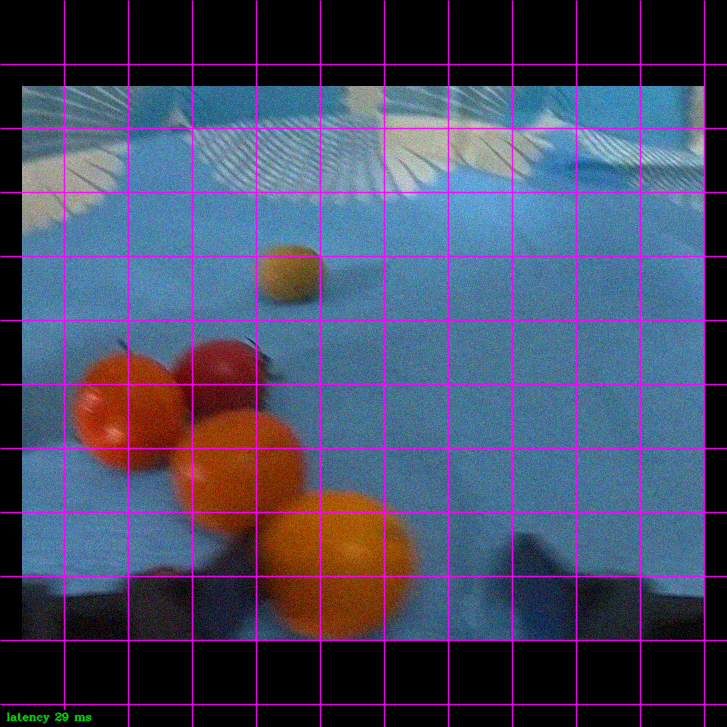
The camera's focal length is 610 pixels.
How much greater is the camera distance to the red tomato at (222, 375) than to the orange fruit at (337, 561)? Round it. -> 7 centimeters
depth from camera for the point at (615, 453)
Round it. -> 18 centimeters
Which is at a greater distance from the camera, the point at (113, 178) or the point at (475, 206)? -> the point at (113, 178)
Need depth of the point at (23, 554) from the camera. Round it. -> 15 centimeters
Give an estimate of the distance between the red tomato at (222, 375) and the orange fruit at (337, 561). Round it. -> 9 centimeters
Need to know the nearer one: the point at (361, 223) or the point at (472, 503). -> the point at (472, 503)
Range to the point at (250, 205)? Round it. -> 35 centimeters
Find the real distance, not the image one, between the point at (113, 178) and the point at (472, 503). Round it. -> 34 centimeters
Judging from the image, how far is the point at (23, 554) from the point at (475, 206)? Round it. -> 28 centimeters
